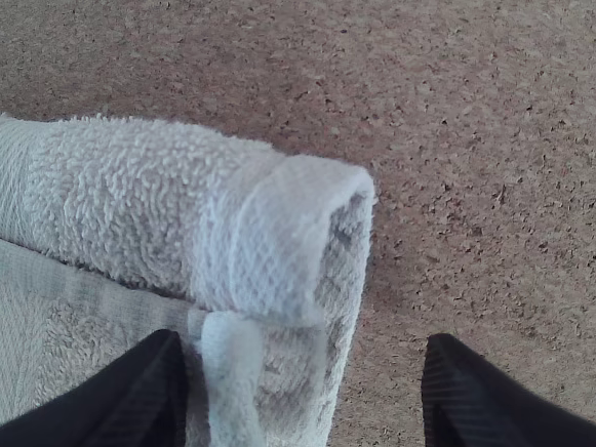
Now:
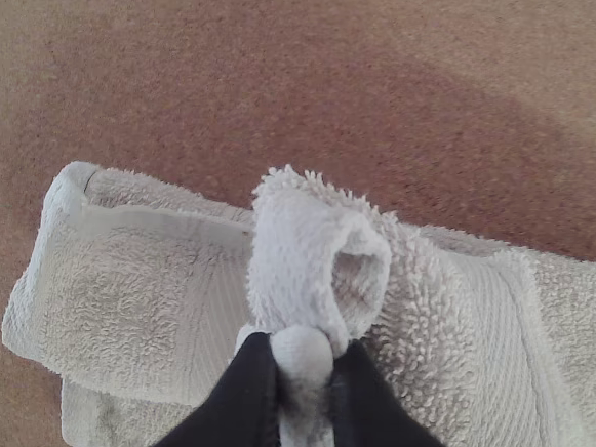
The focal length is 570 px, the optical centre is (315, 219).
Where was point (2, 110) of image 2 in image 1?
out of view
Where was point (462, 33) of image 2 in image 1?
out of view
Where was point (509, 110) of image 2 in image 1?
out of view
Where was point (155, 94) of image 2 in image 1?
out of view
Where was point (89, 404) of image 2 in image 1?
out of view
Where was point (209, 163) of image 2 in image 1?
out of view
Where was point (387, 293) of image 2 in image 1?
out of view
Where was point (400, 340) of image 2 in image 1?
out of view
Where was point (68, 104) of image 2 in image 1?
out of view
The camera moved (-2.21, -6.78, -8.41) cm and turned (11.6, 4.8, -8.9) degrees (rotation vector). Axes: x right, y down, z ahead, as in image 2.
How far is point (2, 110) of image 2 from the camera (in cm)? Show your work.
Match in image 1: out of view, so can't triangulate
Depth ≈ 22.1 cm
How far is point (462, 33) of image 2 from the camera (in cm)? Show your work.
Match in image 1: out of view, so can't triangulate
Depth ≈ 20.3 cm
